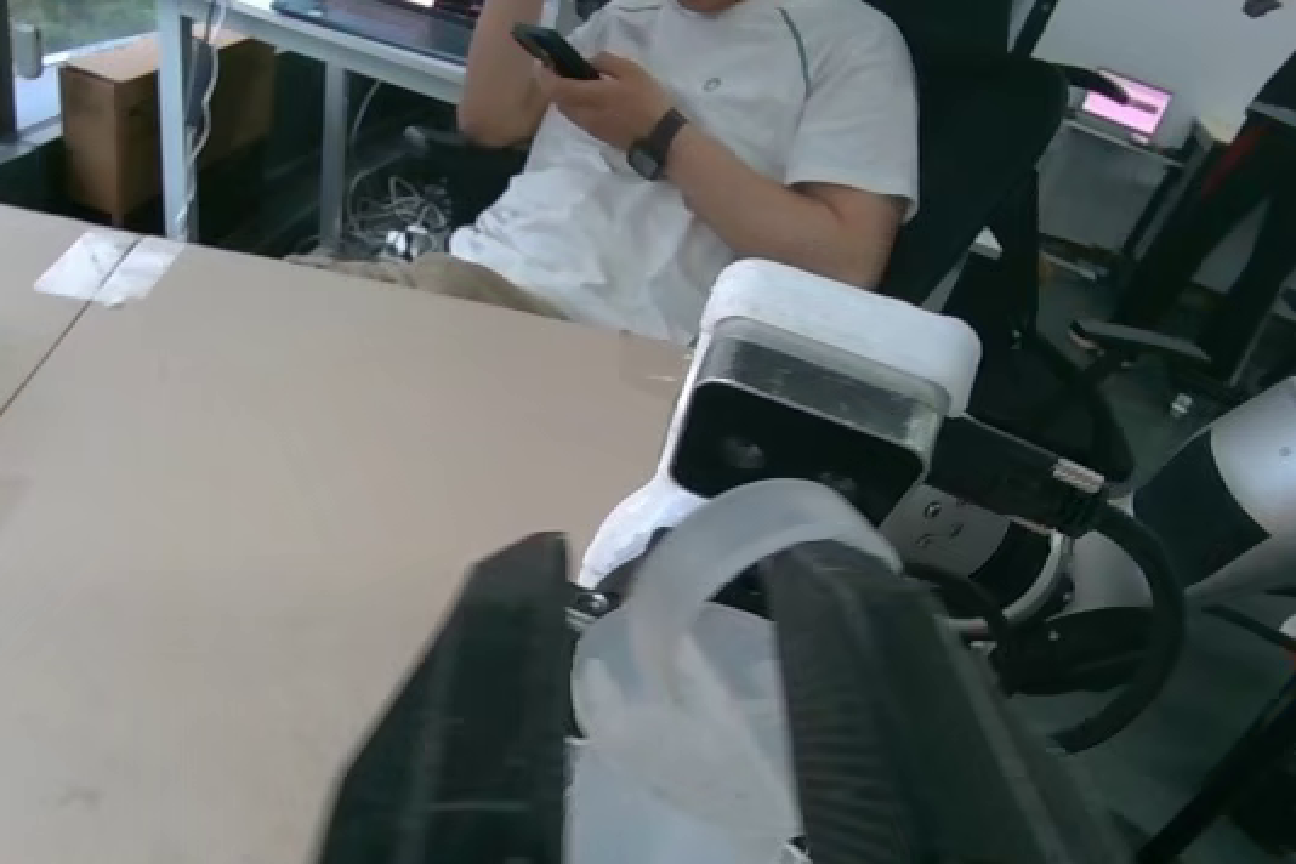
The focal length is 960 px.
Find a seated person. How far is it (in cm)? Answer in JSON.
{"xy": [705, 117], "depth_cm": 97.3}
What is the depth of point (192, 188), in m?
1.42
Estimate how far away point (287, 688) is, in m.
0.35
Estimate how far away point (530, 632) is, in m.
0.08
